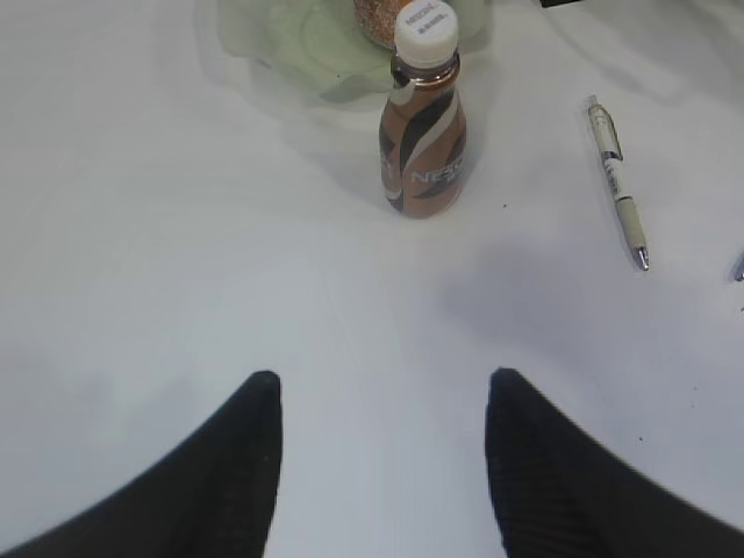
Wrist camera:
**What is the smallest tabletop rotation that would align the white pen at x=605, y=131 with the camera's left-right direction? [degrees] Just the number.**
85

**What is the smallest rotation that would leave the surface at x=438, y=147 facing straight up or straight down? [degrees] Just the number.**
78

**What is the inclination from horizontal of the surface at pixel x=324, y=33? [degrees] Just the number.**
2

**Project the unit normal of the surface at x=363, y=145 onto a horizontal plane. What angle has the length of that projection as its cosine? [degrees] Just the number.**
90

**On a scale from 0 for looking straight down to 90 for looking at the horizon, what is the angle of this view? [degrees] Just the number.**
21

